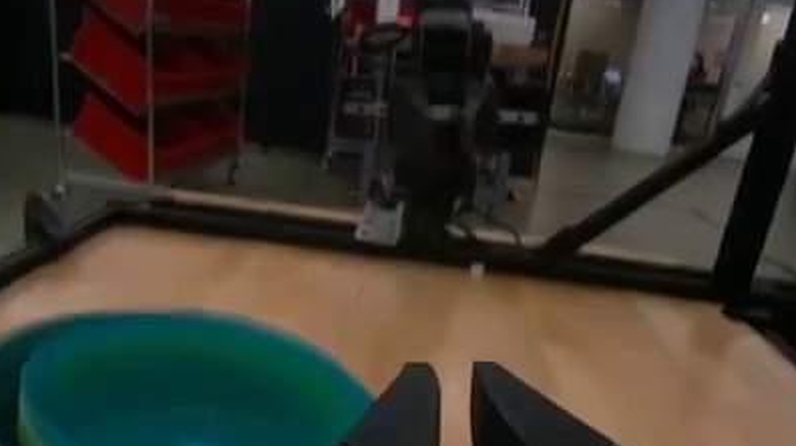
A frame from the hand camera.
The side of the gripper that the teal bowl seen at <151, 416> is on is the left.
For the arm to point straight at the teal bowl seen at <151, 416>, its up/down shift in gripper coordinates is 9.2 cm down.
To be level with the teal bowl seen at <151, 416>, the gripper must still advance 14.0 cm.
